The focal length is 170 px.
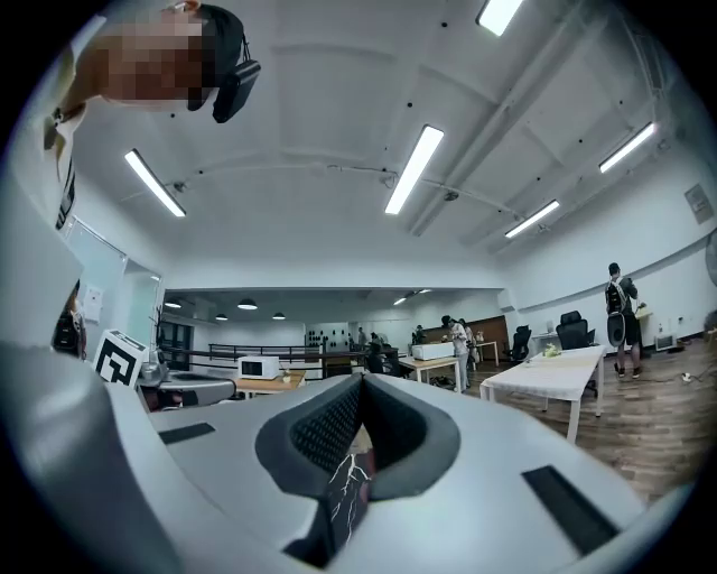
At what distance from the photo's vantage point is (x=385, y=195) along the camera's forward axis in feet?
9.469

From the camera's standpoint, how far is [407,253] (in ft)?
11.611

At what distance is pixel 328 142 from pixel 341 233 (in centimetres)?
166.7

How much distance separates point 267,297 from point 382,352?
384.6 centimetres

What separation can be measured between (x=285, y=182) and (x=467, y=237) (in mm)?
4307

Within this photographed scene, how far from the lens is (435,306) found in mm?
5486

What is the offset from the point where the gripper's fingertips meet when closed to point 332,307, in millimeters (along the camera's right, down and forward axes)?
(-895, 467, 4681)

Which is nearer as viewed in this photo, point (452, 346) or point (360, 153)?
point (360, 153)

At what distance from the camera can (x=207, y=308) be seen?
4024 mm

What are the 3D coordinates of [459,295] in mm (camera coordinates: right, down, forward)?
(3320, 196, 5365)

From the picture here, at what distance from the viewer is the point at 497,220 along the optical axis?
10.108 feet

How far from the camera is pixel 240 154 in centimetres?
180.7

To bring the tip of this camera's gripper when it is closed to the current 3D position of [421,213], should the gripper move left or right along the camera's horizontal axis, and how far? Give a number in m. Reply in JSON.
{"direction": "right", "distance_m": 1.181}

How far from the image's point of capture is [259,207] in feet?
9.329

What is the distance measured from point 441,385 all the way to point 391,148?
4400 millimetres

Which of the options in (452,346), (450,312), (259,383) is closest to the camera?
(259,383)

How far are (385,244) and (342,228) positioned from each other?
97.6cm

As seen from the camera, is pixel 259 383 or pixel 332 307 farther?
pixel 332 307

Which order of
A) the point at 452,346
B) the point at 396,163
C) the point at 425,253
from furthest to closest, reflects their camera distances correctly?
1. the point at 425,253
2. the point at 452,346
3. the point at 396,163

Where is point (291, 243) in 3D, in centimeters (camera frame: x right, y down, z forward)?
(-137.0, -87.7, 302.6)

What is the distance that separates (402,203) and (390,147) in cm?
98.5

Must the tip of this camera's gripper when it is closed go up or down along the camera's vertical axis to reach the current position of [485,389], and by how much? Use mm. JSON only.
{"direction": "down", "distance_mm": 822}

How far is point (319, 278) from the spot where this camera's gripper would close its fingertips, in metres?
2.979

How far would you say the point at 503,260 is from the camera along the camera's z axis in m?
3.965

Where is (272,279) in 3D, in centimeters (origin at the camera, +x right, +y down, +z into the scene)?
(-161.1, -17.7, 278.4)

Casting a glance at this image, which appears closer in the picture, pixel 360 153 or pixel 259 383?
pixel 259 383

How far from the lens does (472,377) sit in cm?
338.2
